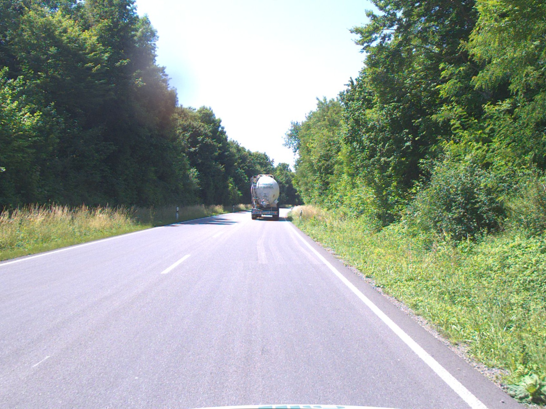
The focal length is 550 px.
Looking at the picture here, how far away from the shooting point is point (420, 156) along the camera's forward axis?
994 inches

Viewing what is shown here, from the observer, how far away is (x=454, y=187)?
654 inches

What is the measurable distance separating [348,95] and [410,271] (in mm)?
22532

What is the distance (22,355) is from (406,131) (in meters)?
21.5

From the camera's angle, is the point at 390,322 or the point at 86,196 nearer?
the point at 390,322

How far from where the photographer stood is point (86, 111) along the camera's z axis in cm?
4010

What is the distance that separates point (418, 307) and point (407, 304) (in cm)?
32

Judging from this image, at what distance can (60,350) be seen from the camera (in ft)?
18.5

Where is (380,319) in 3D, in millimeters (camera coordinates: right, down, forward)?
(1429, 1468, 7357)

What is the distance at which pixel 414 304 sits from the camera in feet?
28.3

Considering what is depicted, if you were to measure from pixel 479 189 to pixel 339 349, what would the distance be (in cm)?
1245

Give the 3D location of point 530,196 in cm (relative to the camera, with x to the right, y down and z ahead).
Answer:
(657, -20, 1409)

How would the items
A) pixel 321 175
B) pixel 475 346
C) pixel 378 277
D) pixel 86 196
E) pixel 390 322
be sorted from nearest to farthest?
pixel 475 346 < pixel 390 322 < pixel 378 277 < pixel 86 196 < pixel 321 175

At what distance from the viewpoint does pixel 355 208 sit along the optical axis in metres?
37.8

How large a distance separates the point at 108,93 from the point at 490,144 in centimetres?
2874

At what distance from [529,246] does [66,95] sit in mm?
29531

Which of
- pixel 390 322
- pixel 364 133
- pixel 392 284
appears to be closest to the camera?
pixel 390 322

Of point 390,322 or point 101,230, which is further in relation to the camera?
point 101,230

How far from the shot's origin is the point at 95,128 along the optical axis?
38757 mm

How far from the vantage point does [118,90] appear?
37.8 m

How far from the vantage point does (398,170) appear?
25.4m

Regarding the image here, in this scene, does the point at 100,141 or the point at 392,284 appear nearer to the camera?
the point at 392,284

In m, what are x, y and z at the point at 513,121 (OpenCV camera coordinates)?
(6.89, -2.26, 15.77)
